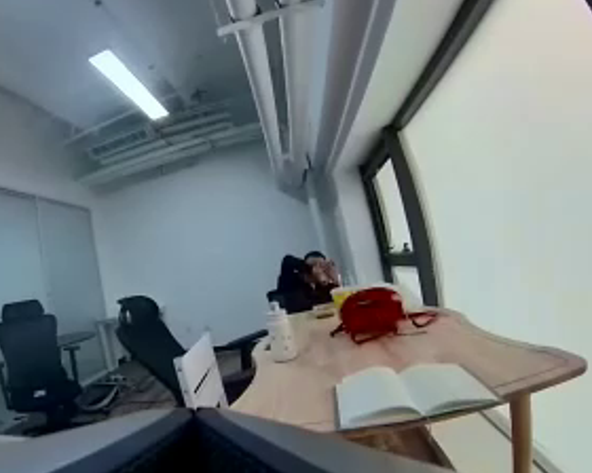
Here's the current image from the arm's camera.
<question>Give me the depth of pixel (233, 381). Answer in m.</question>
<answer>1.13</answer>
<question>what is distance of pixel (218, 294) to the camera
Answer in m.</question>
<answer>3.99</answer>
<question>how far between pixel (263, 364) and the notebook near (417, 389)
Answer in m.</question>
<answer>0.53</answer>
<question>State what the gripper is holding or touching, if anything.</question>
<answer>Nothing visible</answer>
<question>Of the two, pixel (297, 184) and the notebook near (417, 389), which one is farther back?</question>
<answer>pixel (297, 184)</answer>
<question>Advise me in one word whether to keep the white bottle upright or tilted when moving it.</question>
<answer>Upright</answer>
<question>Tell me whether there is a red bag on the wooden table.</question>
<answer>Yes, there is.</answer>
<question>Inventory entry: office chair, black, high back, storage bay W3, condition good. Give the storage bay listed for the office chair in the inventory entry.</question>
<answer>The office chair is listed in storage bay W3.</answer>
